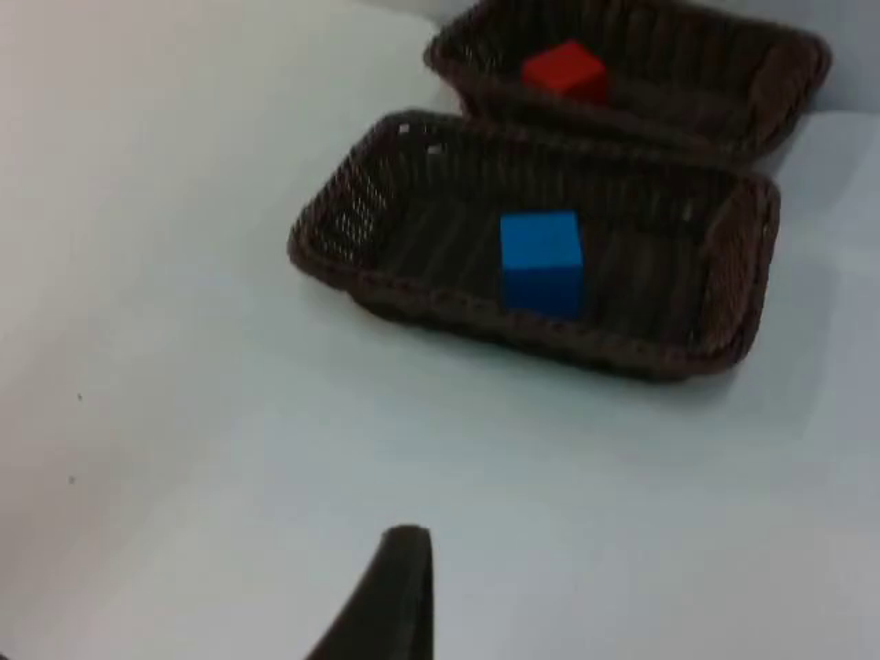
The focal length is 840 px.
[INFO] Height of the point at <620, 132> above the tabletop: 6.0 cm
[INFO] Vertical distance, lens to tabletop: 40.9 cm
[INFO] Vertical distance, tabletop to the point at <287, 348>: 0.0 cm
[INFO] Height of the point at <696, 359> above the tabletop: 6.0 cm
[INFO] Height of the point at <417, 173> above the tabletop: 2.7 cm
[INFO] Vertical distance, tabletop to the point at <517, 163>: 4.4 cm
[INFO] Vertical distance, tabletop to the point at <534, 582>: 0.0 cm
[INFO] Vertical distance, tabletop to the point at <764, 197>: 6.2 cm
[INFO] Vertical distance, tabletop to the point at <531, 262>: 6.2 cm
